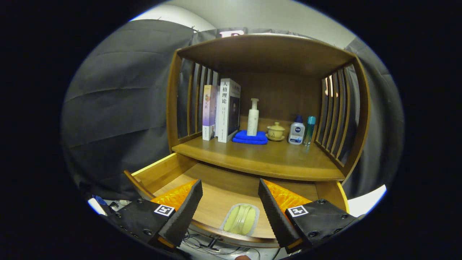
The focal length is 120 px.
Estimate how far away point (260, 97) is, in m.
0.537
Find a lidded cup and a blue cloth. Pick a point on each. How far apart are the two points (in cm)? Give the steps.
Lidded cup: pixel (276, 131), depth ≈ 45.7 cm
Blue cloth: pixel (250, 138), depth ≈ 43.7 cm
Gap in the image plane ≈ 11.4 cm
Depth gap = 45.7 − 43.7 = 2.0 cm
Distance = √(gap in the image plane² + depth gap²) = √(11.4² + 2.0²) = 11.6 cm
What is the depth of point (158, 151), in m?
0.777
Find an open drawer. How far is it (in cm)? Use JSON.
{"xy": [217, 188], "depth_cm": 31.1}
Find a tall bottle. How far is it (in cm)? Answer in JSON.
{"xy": [253, 117], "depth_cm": 47.2}
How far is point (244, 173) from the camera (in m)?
0.385
